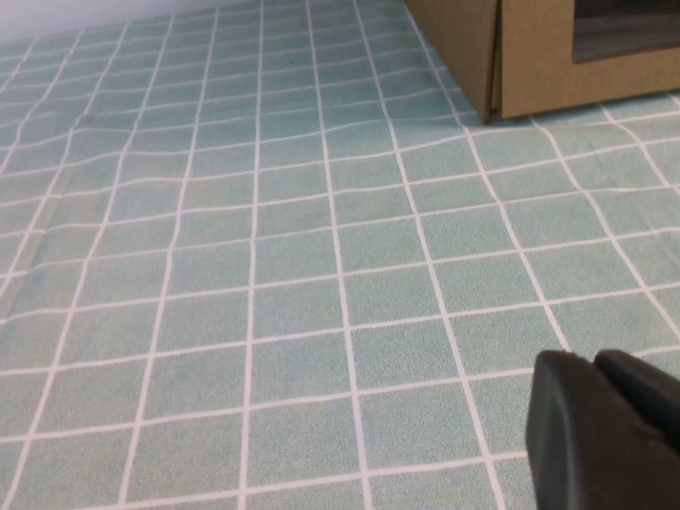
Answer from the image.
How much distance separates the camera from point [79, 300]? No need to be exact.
About 36 centimeters.
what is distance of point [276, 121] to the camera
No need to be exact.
About 49 centimeters.
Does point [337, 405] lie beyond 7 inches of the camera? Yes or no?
Yes.
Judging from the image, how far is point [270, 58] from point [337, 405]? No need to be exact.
Estimated: 40 centimeters.
